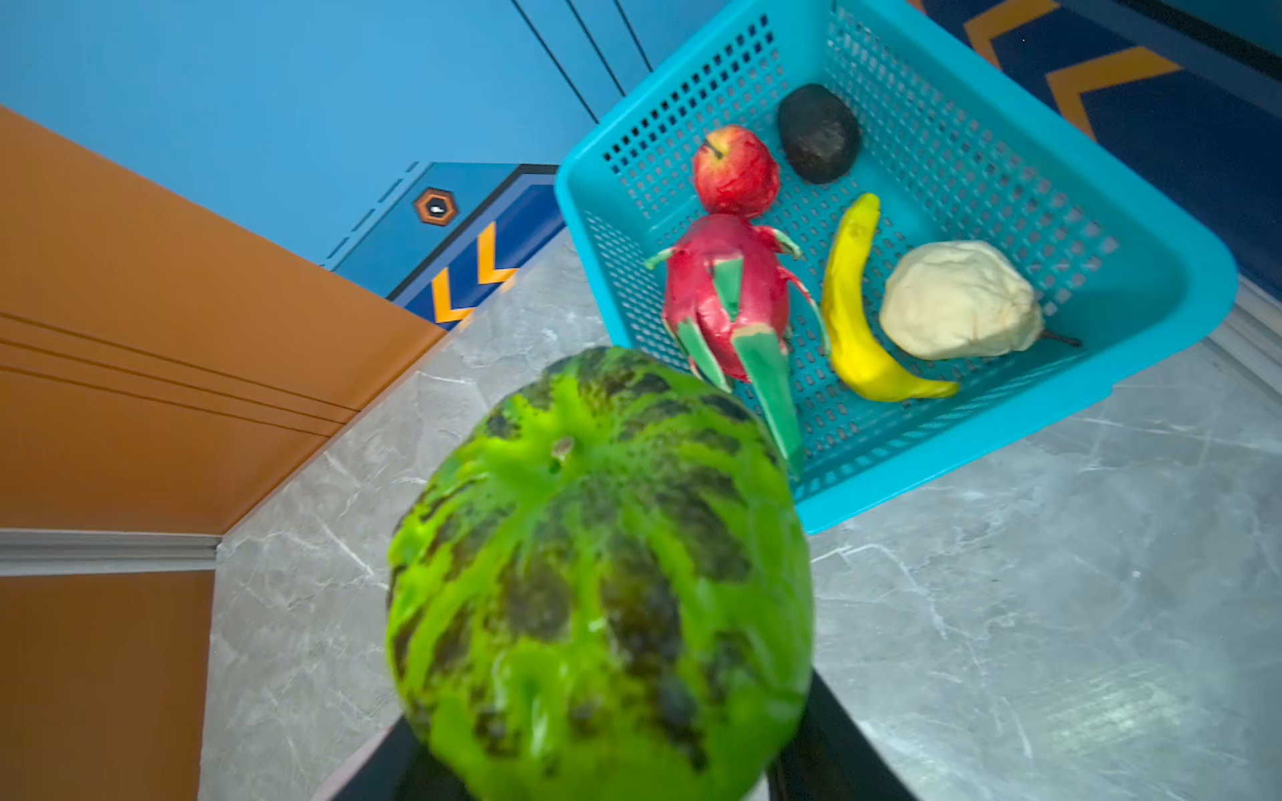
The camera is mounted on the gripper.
<question>If a grayscale depth render shows close things white and distant things black, which would be blacker, the round green striped fruit at 596,583 or the banana?
[A] the round green striped fruit
[B] the banana</question>
<answer>[B]</answer>
<question>If this photo were printed as a transparency, would the banana appear on the left or right when viewed face-up?
[A] left
[B] right</question>
<answer>[B]</answer>
<question>If the picture were rotated 270 degrees clockwise, would the round green striped fruit at 596,583 appear above or below the avocado?
[A] below
[B] above</question>
<answer>[A]</answer>
<question>Scanning the photo from top to bottom, do you reach the banana before the round green striped fruit at 596,583?
[A] no
[B] yes</question>
<answer>[B]</answer>
<question>Suppose a sound pulse were emitted from the camera. Which would it hit later, the banana or the round green striped fruit at 596,583?
[A] the banana
[B] the round green striped fruit</question>
<answer>[A]</answer>
<question>In pixel coordinates with the origin at the top-left and y increasing downward, which has the larger y value: the dragon fruit at 728,291 or the avocado?
[A] the avocado
[B] the dragon fruit</question>
<answer>[B]</answer>
